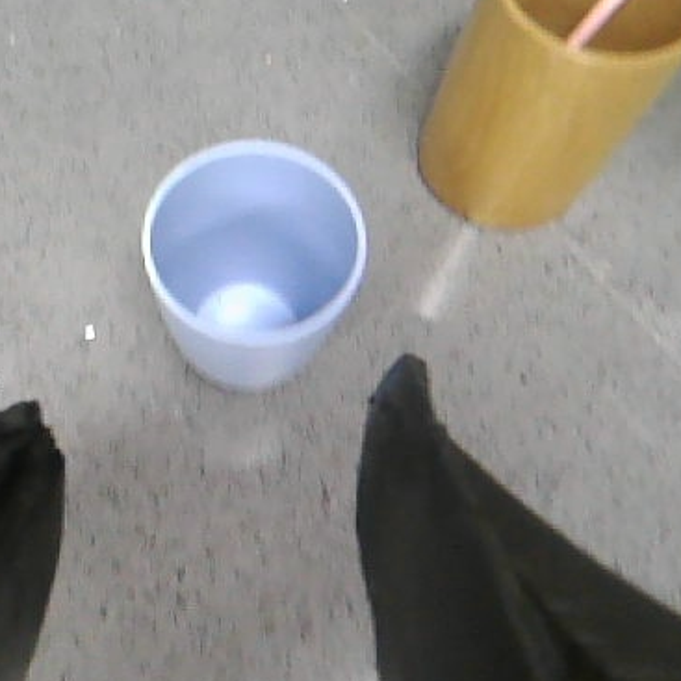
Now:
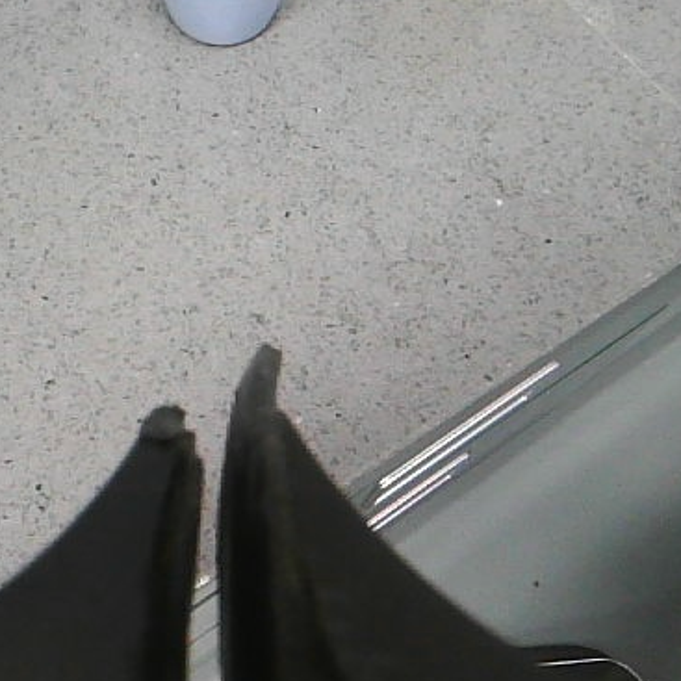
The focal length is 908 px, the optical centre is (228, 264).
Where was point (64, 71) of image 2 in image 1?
[78, 433]
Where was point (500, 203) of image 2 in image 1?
hidden
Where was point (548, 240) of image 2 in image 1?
hidden
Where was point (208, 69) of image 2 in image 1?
[237, 422]
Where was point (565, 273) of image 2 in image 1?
out of view
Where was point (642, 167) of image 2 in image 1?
out of view
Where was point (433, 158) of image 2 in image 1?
hidden
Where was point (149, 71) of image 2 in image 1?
[172, 428]
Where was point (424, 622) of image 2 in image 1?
on the gripper
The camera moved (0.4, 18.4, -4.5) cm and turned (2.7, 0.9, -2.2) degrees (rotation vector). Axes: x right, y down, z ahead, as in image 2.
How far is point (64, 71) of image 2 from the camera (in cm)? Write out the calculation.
Same point in image 1: (78, 433)
Lens distortion: small
Corrected for the turn = (78, 433) rotated by (-2.7, -0.9, 2.2) degrees = (54, 472)
Disparity in y = 472 − 71 = 401 px
Pixels from centre = 472 − 264 = 208 px
Depth = (focal length × move down − pixels from centre × move ahead) ÷ disparity = (908 × 18.4 − 208 × (-4.5)) ÷ 401 = (16707.2 − (-936)) ÷ 401 = 17643.2 ÷ 401 = 44.0 cm
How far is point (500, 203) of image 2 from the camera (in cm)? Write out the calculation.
Same point in image 1: hidden, so can't triangulate
Estimated depth ≈ 41.3 cm
